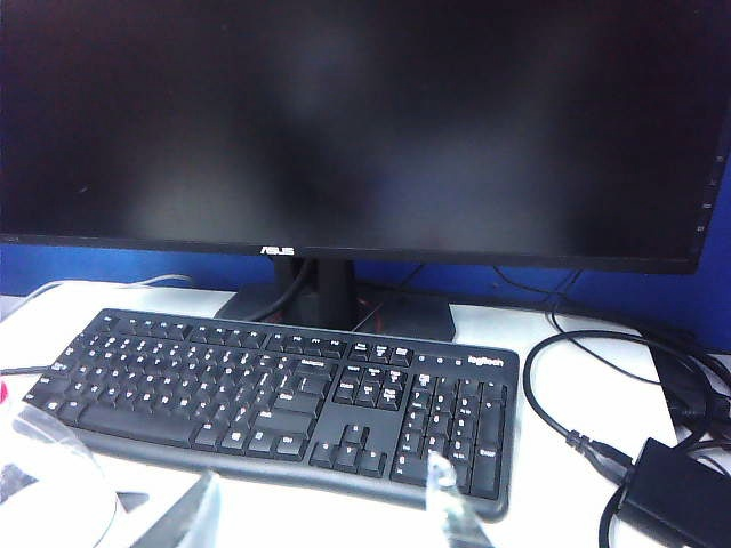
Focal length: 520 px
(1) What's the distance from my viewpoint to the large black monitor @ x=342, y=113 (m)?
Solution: About 0.351 m.
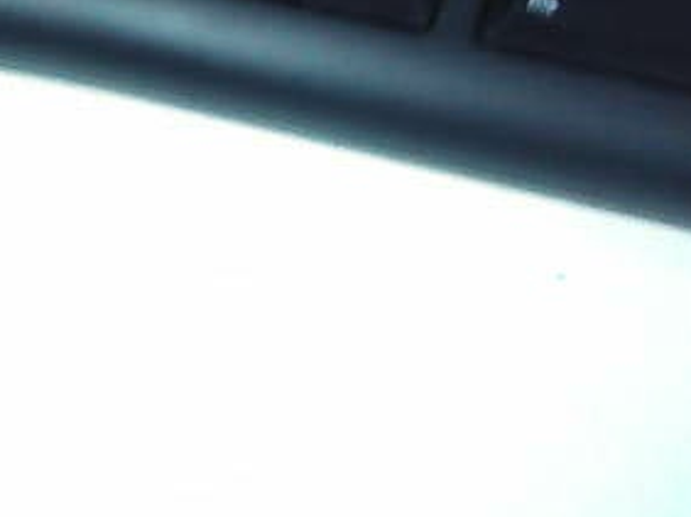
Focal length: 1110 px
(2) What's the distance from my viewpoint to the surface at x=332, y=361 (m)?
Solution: About 0.153 m.
